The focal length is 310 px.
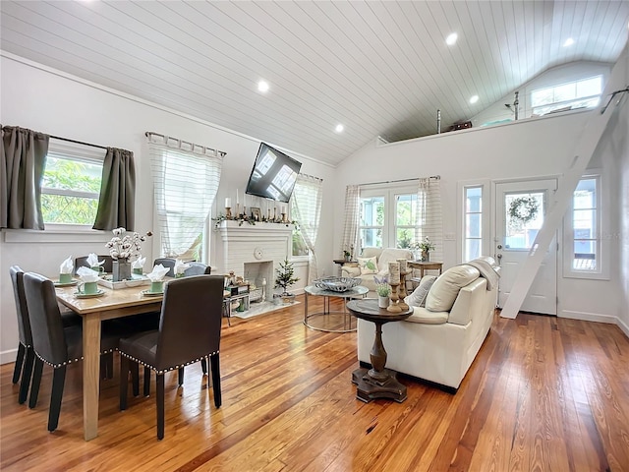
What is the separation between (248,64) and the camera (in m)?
3.71

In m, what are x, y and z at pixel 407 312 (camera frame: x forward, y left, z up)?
(2.28, -0.68, -0.56)

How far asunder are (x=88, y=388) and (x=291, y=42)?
12.3 ft

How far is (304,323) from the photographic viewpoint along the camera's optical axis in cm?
416

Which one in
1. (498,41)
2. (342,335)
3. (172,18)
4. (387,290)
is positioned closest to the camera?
(387,290)

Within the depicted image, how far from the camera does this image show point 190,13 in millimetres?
2916

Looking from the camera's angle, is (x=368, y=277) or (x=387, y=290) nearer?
(x=387, y=290)

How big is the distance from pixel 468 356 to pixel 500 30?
4.59 meters

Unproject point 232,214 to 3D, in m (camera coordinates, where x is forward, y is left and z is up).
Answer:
(4.76, 1.26, 0.32)

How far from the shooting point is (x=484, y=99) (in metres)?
6.22

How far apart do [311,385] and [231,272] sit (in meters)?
2.50

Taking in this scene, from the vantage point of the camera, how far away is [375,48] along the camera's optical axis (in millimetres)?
4086

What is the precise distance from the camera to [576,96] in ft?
18.1

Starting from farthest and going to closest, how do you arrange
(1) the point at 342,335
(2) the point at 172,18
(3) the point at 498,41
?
(3) the point at 498,41 > (1) the point at 342,335 > (2) the point at 172,18

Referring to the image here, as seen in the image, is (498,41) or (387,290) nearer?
(387,290)

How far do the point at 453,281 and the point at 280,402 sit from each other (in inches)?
63.3

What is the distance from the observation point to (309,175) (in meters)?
6.20

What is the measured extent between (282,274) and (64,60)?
3875 mm

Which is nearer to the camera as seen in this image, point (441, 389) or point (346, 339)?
point (441, 389)

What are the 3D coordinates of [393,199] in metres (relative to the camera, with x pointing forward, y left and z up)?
(6.17, -1.58, 0.73)

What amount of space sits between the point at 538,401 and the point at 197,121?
4.75 metres

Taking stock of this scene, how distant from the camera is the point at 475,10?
3.94m

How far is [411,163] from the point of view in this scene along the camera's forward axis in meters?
5.94
